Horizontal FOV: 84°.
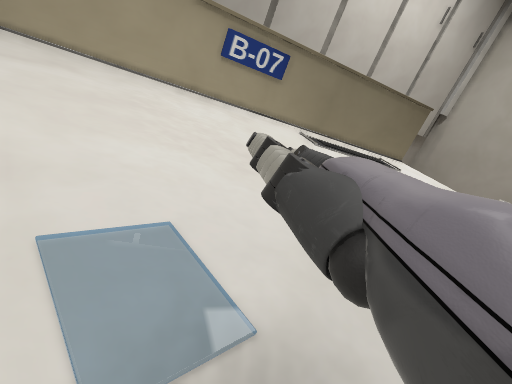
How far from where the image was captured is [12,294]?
0.217m

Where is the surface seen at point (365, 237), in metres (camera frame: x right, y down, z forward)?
(0.029, 0.012, 0.074)

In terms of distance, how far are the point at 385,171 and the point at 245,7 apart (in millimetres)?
2548

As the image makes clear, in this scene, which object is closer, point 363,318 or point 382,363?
point 382,363

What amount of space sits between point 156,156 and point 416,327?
55.9 centimetres

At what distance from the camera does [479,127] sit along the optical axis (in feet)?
9.878

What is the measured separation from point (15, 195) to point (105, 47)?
1.221m

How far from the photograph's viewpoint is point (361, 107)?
1827 mm

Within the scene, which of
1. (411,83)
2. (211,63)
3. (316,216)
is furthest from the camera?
(411,83)

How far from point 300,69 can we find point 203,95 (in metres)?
0.560

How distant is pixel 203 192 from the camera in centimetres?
49.0

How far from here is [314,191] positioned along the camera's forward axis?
91 mm

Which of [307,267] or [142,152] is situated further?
[142,152]

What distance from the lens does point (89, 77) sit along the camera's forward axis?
3.091 feet

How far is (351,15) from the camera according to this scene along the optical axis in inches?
97.69

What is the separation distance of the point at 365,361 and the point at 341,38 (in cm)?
281.8

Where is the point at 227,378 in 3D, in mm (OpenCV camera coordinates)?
(-22, 144, 220)

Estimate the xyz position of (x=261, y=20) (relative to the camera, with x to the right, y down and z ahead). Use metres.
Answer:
(0.044, -1.373, 2.283)

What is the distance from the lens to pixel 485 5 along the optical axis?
283.7cm

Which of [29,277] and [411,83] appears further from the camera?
[411,83]

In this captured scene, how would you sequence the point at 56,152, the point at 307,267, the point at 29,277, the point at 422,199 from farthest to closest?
the point at 56,152
the point at 307,267
the point at 29,277
the point at 422,199

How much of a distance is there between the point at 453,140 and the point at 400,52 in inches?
47.77

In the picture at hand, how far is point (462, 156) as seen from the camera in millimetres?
3111
